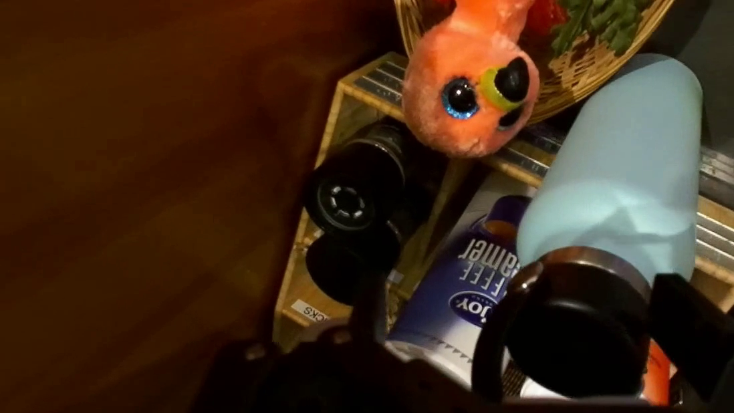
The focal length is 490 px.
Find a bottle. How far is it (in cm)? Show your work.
Pixel: (607, 224)
Edge pixels: (538, 191), (694, 261)
Size in pixels = √((694 − 538)² + (261 − 191)²) = 171 px
Physical size ≈ 6.8 cm
Distance from the camera = focal length × physical size ÷ size in pixels = 490 × 6.8 ÷ 171 = 19.5 cm
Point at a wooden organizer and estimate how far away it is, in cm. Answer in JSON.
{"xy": [366, 99], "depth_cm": 34.7}
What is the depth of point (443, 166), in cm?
38.5
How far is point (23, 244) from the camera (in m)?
0.19
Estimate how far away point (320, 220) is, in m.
0.34
